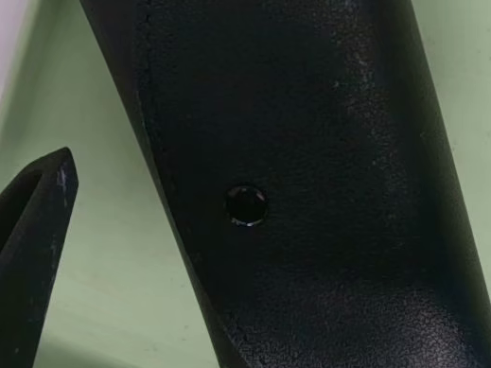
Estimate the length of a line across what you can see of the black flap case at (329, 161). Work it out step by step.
Physical size ≈ 6.4 cm
Edge pixels: (167, 215), (442, 125)
Size in the image = √((442 − 167)² + (215 − 125)²) = 289 px
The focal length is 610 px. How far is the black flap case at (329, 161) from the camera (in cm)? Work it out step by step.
Distance = focal length × physical size ÷ size in the image = 610 × 6.4 ÷ 289 = 13.5 cm
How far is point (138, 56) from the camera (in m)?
0.13
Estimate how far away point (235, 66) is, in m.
0.13
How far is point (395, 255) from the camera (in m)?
0.13
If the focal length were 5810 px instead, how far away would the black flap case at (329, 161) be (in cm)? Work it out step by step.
Distance = focal length × physical size ÷ size in the image = 5810 × 6.4 ÷ 289 = 128.7 cm
